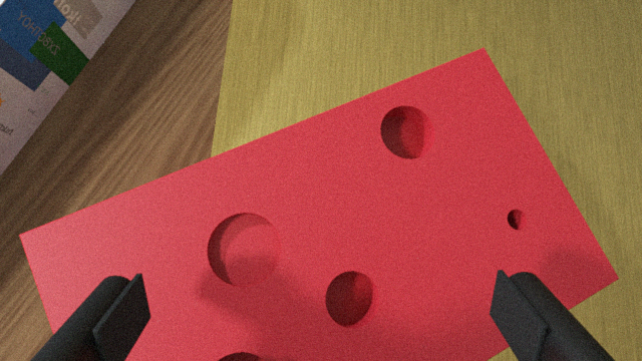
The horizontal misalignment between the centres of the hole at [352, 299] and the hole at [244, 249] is 4.5 centimeters.
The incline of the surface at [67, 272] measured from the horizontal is 0 deg.
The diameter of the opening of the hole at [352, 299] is 2.1 centimeters.
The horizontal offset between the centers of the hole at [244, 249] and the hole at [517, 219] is 11.3 centimeters.
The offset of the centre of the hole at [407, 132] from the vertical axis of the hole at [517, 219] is 5.9 centimeters.
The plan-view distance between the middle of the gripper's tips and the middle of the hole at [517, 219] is 9.1 centimeters.
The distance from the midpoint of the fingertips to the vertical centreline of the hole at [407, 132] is 7.6 centimeters.
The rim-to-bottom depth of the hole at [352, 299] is 1.4 centimeters.
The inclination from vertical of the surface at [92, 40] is 0 deg.
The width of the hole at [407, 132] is 2.4 centimeters.
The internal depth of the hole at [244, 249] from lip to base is 0.4 centimeters.
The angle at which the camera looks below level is 76 deg.
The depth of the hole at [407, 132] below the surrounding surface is 1.2 centimeters.
